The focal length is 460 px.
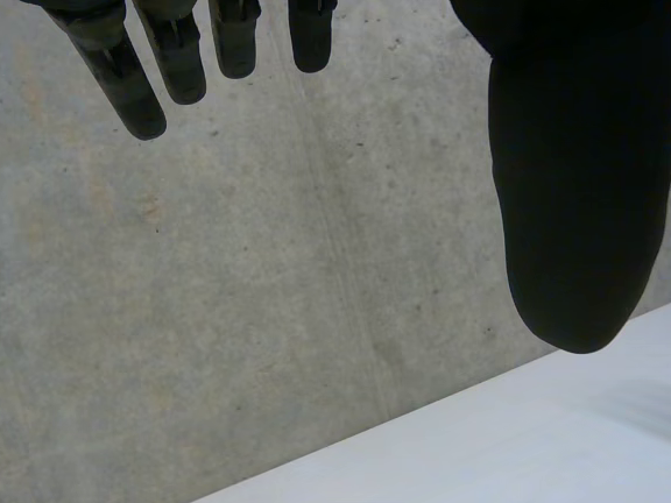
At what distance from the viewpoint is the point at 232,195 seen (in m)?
0.654

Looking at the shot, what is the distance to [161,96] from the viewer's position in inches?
24.71

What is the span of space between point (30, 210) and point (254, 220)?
290mm

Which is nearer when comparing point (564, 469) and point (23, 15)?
point (564, 469)

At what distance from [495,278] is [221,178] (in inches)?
18.64

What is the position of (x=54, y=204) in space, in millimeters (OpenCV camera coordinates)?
(-369, -62, 590)

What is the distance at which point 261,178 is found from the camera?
0.666 meters

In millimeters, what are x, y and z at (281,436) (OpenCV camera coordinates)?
(-79, 270, 669)

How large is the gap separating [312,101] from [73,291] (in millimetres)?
429

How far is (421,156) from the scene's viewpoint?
73.7 centimetres

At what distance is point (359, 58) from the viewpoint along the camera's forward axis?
711mm

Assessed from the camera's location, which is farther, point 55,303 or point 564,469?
point 55,303

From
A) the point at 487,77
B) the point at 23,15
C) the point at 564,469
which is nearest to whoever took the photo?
the point at 564,469

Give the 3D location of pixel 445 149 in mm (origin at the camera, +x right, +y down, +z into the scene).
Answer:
(180, -167, 750)

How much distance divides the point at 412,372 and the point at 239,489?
307mm

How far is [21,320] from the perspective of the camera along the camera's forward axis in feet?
1.897

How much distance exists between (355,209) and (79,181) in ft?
1.272

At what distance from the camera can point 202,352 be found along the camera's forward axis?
63.9 cm

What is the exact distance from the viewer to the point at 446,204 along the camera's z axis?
2.458 ft

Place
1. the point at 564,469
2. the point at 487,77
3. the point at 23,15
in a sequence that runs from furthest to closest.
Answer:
the point at 487,77 → the point at 23,15 → the point at 564,469

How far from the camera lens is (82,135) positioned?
23.63 inches

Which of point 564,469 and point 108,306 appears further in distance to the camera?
point 108,306

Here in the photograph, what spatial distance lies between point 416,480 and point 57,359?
1.571ft
